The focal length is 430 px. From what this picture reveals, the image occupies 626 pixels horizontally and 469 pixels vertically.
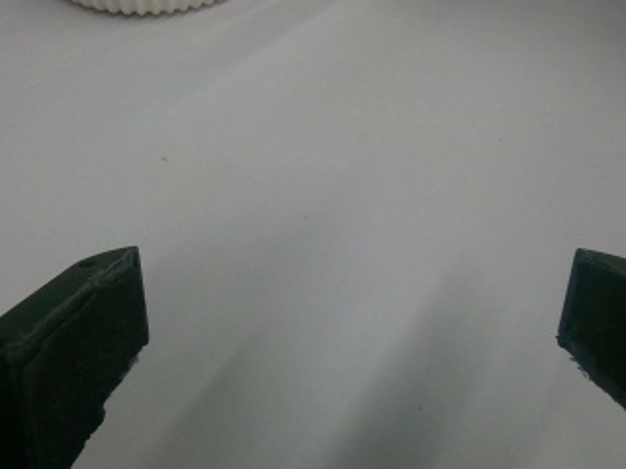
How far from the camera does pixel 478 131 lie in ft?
0.643

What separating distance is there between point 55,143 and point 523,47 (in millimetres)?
245

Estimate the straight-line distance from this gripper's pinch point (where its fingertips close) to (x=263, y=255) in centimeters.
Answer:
4.5

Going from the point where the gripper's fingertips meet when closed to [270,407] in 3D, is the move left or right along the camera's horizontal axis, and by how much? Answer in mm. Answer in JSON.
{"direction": "left", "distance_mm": 22}

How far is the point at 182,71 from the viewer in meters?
0.202

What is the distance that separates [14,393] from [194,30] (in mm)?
212

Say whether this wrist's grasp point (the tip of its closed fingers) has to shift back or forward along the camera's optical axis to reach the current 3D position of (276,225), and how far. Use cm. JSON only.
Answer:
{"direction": "forward", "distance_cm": 4.3}

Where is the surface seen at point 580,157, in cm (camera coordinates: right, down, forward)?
(12.2, -3.5, 19.2)

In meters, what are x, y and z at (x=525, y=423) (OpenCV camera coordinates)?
(0.062, 0.055, 0.123)

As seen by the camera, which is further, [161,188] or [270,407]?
[161,188]

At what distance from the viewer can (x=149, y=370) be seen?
123 millimetres

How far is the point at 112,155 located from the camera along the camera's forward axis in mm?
168

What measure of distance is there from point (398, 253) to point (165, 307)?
82 millimetres

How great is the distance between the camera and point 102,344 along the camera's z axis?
0.242ft

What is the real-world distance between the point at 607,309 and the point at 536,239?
0.091 metres

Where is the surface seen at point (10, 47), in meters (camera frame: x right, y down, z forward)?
(-0.144, -0.089, 0.201)

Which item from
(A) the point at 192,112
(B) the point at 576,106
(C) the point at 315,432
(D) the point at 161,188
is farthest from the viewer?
(B) the point at 576,106

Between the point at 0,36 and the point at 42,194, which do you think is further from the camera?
the point at 0,36

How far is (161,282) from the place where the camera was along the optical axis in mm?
139

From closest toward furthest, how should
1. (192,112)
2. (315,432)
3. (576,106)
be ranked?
(315,432) → (192,112) → (576,106)

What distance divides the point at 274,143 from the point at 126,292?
11.2 centimetres

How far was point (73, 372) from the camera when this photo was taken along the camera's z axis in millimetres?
66

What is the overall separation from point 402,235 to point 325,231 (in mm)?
29

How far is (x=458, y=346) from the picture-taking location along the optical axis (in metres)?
0.135

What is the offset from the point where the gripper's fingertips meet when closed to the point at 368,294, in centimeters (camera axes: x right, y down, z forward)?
(0.9, 1.3, 3.0)

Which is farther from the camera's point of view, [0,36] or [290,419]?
[0,36]

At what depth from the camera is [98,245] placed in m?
0.145
